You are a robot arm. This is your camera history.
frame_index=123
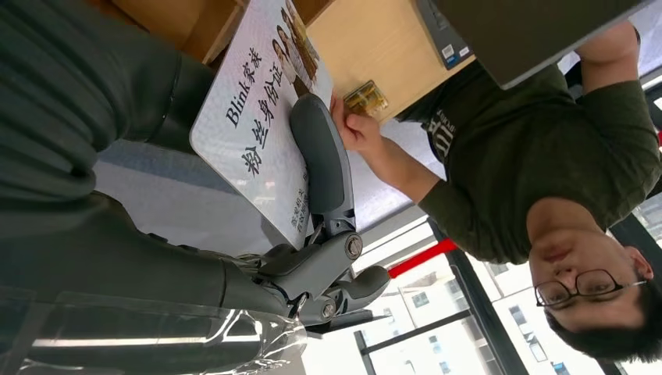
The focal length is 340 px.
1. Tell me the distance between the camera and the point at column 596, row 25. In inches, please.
Looks like 6 inches.
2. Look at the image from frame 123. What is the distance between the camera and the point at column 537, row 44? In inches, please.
The camera is 7 inches from the point at column 537, row 44.
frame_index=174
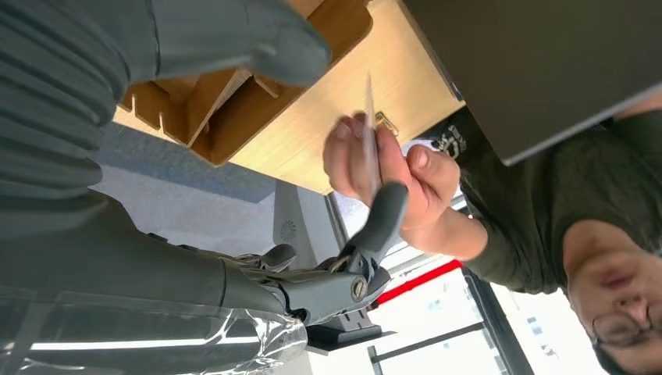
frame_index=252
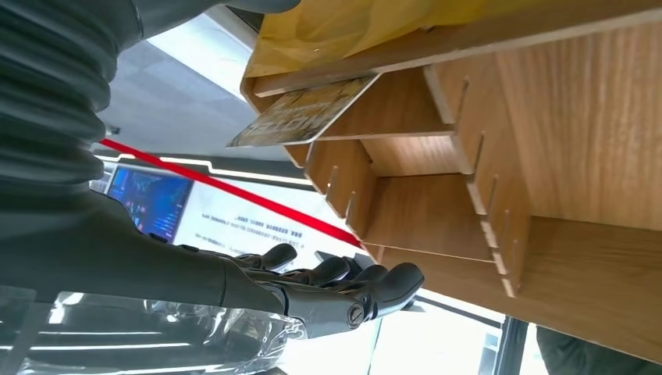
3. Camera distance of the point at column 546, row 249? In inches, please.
Depth: 7 inches.
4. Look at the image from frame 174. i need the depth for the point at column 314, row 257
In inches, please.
Estimated at 43 inches.
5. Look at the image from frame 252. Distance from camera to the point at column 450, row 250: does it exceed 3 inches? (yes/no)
Yes
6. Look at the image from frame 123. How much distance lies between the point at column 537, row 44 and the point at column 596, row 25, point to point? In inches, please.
Somewhere around 1 inch.
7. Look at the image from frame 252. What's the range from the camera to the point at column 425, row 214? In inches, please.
I'd say 8 inches.
